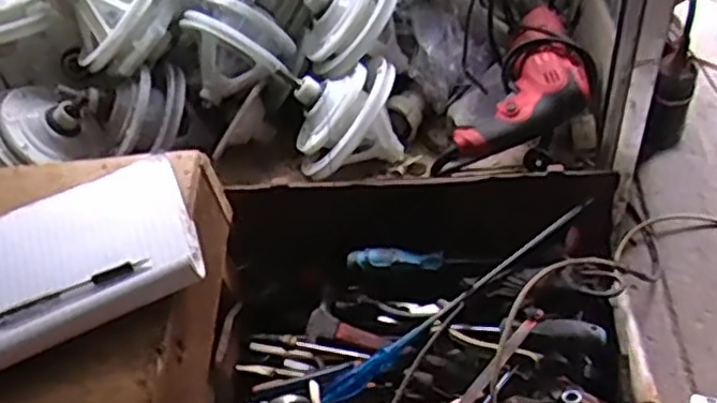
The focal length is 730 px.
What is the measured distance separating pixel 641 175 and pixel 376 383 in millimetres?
535

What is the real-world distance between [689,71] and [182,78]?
25.13 inches

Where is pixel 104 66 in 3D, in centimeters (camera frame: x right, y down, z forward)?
(-30.6, -16.1, 93.1)

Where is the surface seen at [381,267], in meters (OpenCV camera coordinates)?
(0.027, 0.077, 0.843)

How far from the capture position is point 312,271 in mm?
876

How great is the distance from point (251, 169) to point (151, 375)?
0.404 metres

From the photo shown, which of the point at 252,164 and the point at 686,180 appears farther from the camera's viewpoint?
the point at 686,180

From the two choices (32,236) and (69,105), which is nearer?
(32,236)

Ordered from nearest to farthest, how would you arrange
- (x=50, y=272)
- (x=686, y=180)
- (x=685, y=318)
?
(x=50, y=272)
(x=685, y=318)
(x=686, y=180)

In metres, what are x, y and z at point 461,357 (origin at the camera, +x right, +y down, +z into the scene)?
(0.118, 0.178, 0.812)

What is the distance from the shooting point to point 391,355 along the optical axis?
32.08 inches

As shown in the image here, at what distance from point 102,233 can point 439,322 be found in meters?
0.367

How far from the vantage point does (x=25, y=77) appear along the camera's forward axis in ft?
3.300

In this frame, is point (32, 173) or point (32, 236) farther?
point (32, 173)

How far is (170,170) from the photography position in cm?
76.0

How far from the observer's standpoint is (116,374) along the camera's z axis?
0.621 m

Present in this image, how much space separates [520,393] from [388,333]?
0.549 feet

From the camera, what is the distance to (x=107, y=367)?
0.626m

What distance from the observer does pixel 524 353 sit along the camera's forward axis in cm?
76.8

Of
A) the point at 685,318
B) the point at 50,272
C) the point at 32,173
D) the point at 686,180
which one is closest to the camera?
the point at 50,272

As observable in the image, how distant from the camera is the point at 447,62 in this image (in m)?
0.951

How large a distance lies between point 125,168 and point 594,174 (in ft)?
1.645

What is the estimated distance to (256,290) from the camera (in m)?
0.900
